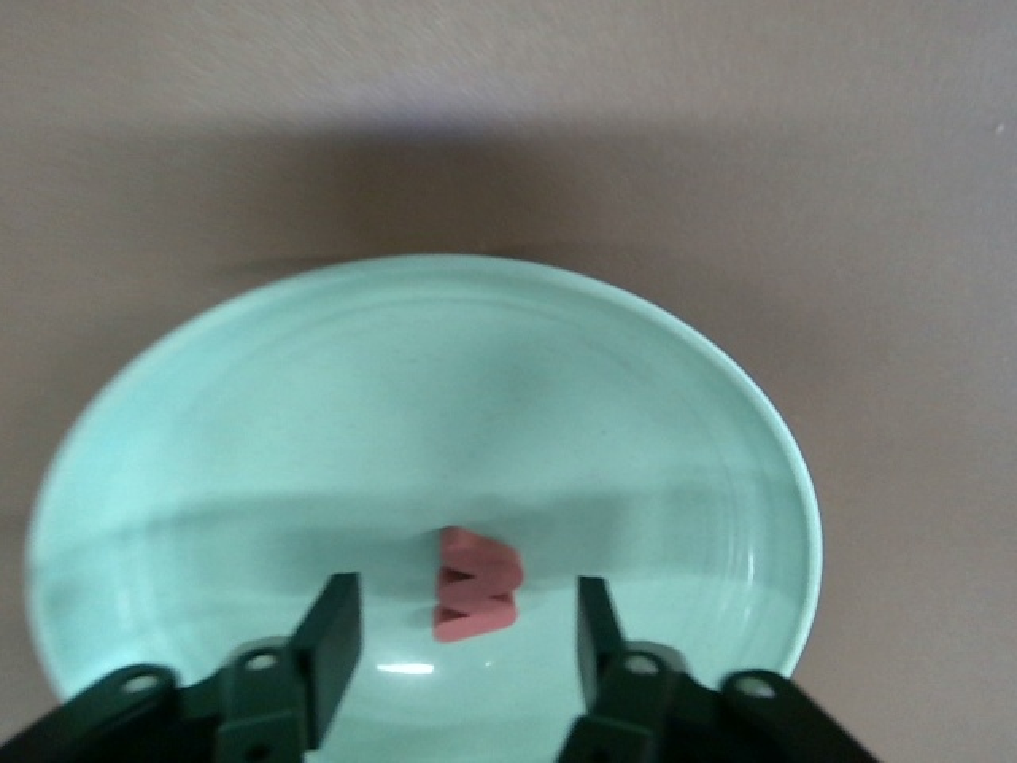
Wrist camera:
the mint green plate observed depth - 15.7 centimetres.
